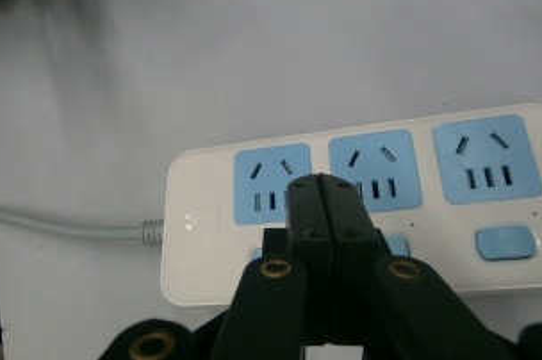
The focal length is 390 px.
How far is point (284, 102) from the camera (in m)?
0.214
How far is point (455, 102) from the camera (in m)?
0.190
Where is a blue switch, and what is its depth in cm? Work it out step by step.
Pixel: (505, 243)
Opposite edges: (506, 227), (506, 259)
Size in pixels = 259 - 227 = 32 px
Real size ≈ 1.1 cm
Distance = focal length × real size / size in pixels = 390 × 1.1 / 32 = 13.4 cm
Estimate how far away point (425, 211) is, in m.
0.146
